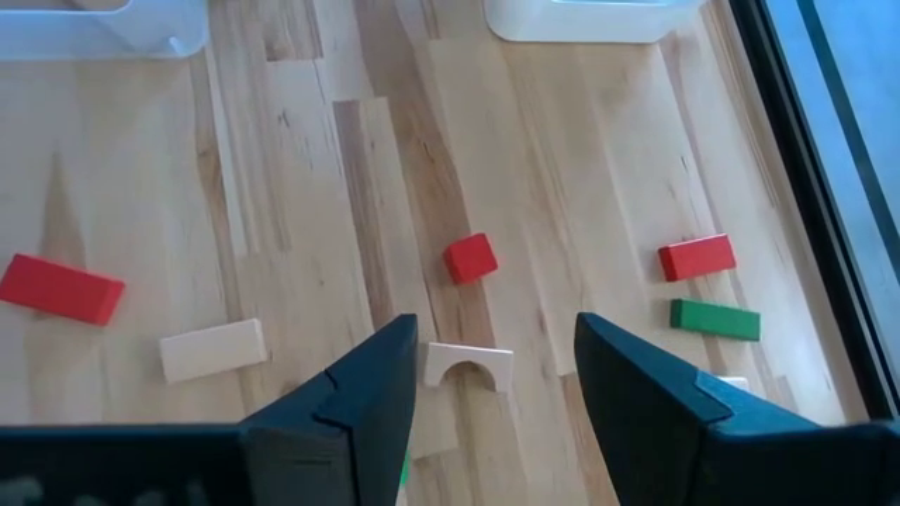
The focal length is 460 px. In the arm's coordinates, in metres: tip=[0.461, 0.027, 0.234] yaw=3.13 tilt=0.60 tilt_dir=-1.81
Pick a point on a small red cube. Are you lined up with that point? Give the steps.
Small red cube: at (470, 259)
Spot straight below the gripper: (424, 349)
Gap right in the picture ≈ 0.029 m
Gap up in the picture ≈ 0.063 m
Picture right, in the arm's axes = (cos(yaw), sin(yaw)) = (cos(3.13), sin(3.13)) = (-1.000, 0.012)
Picture up, in the arm's axes = (-sin(yaw), cos(yaw)) = (-0.012, -1.000)
Move = gap right × picture right + gap up × picture up = 0.029 × (-1.000, 0.012) + 0.063 × (-0.012, -1.000) = (-0.030, -0.063) m
Target = tip + move = (0.461, 0.027) + (-0.030, -0.063) = (0.431, -0.036) m
Length of the move = √((-0.030)² + (-0.063)²) = 0.070 m
Lined up (within 0.02 m)? 0.070 ≥ 0.02, so no
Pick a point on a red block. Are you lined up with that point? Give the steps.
Red block: at (48, 287)
Spot straight below the gripper: (424, 349)
Gap right in the picture ≈ -0.243 m
Gap up in the picture ≈ 0.036 m
Picture right, in the arm's axes = (cos(yaw), sin(yaw)) = (cos(3.13), sin(3.13)) = (-1.000, 0.012)
Picture up, in the arm's axes = (-sin(yaw), cos(yaw)) = (-0.012, -1.000)
Move = gap right × picture right + gap up × picture up = -0.243 × (-1.000, 0.012) + 0.036 × (-0.012, -1.000) = (0.243, -0.039) m
Target = tip + move = (0.461, 0.027) + (0.243, -0.039) = (0.704, -0.012) m
Length of the move = √(0.243² + (-0.039)²) = 0.246 m
Lined up (within 0.02 m)? 0.246 ≥ 0.02, so no
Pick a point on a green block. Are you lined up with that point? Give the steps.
Green block: at (708, 318)
Spot straight below the gripper: (424, 349)
Gap right in the picture ≈ 0.234 m
Gap up in the picture ≈ 0.027 m
Picture right, in the arm's axes = (cos(yaw), sin(yaw)) = (cos(3.13), sin(3.13)) = (-1.000, 0.012)
Picture up, in the arm's axes = (-sin(yaw), cos(yaw)) = (-0.012, -1.000)
Move = gap right × picture right + gap up × picture up = 0.234 × (-1.000, 0.012) + 0.027 × (-0.012, -1.000) = (-0.234, -0.024) m
Target = tip + move = (0.461, 0.027) + (-0.234, -0.024) = (0.227, 0.003) m
Length of the move = √((-0.234)² + (-0.024)²) = 0.235 m
Lined up (within 0.02 m)? 0.235 ≥ 0.02, so no
